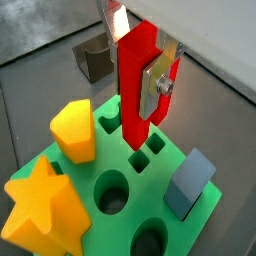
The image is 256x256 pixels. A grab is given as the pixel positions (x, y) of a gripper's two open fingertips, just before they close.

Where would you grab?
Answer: [[170, 168], [204, 207]]

